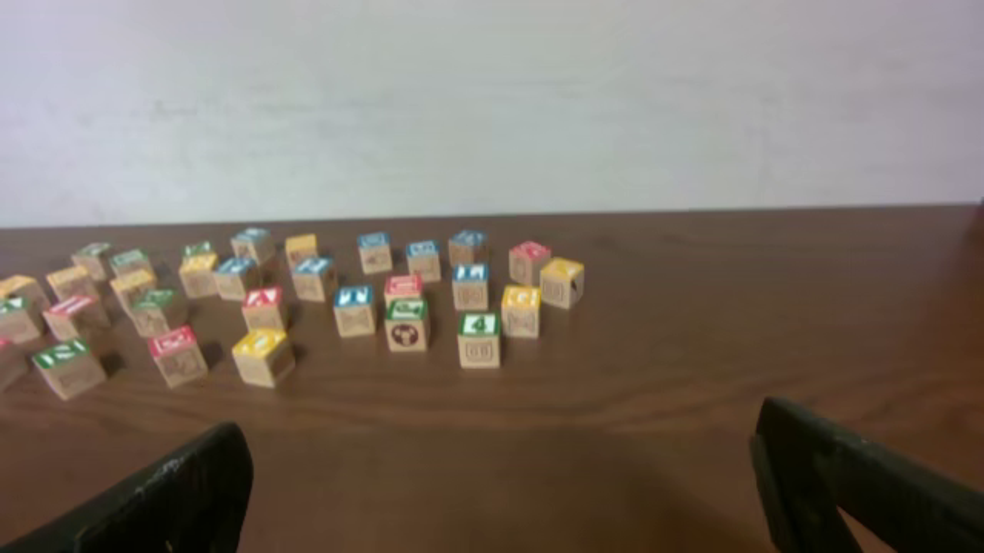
Along its longest axis, the cube near 176,352 measures 1.6 inches.
The block near 262,352 sits 14.1 inches from the camera.
From the lens, the cube near 176,352 is about 14.4 inches away.
